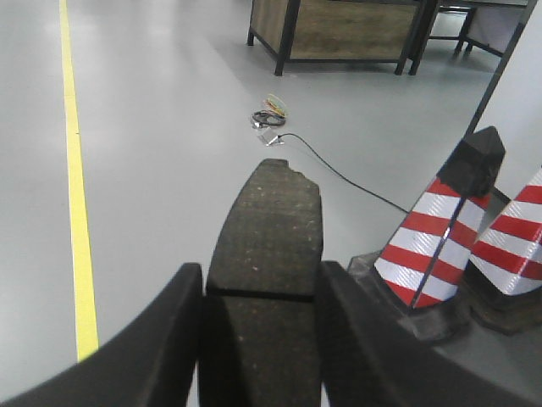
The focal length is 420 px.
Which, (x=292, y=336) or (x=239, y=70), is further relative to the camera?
(x=239, y=70)

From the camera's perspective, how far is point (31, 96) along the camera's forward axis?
223.7 cm

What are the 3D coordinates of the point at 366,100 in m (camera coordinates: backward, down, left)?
(-2.876, -0.582, -0.727)

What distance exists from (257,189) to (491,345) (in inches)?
59.59

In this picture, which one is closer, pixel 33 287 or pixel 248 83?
pixel 33 287

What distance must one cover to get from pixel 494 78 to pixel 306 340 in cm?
216.4

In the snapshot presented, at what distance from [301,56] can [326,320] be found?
3058 mm

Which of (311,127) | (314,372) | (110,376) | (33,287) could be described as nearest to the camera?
(110,376)

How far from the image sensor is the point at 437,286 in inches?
50.54

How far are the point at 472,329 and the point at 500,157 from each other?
64.1cm

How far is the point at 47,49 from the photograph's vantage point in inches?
108.96

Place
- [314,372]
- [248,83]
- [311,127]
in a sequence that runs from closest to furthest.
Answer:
[314,372], [311,127], [248,83]

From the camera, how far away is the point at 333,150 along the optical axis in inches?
88.52

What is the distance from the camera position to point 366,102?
112.10 inches

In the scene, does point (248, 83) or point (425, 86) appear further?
point (425, 86)

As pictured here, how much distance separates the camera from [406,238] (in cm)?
129.9

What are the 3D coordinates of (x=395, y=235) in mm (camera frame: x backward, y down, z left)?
(-1331, 159, -428)

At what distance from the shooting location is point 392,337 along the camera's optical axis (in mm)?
82

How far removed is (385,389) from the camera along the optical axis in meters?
0.069

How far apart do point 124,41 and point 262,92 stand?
3.833ft

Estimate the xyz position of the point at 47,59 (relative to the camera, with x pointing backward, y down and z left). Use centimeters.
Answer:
(-264.0, -78.6, 133.5)

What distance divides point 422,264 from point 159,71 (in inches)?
83.10

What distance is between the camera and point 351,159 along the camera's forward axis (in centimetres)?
219.1
